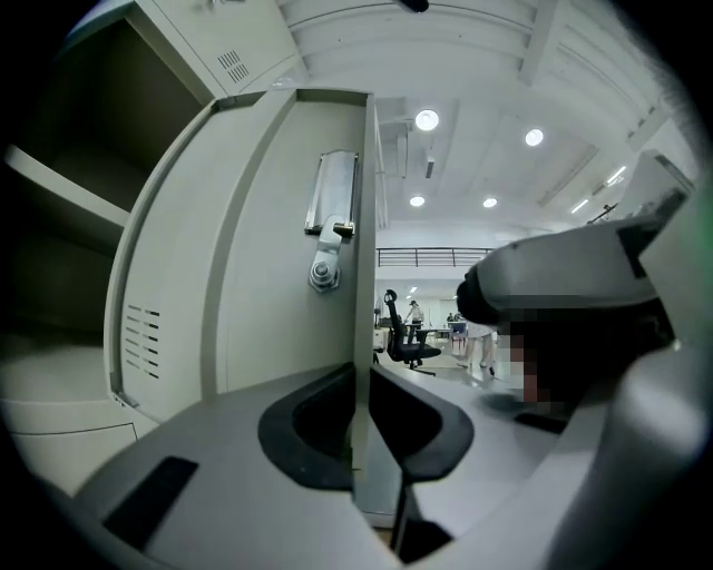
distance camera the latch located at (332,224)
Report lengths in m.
0.13 m.
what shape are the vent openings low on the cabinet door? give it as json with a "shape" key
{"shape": "narrow horizontal slots"}
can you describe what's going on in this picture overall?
a gripper with black-tipped jaws is at the edge of an open, pale metal cabinet door. behind it is a big bright room with a high white ceiling, round lights and a railing up high. there's an office chair and a few people in the background.
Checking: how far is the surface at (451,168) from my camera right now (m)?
4.19 m.
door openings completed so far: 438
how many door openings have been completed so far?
438 door openings have been completed so far.
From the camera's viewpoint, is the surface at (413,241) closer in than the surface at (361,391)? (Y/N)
N.
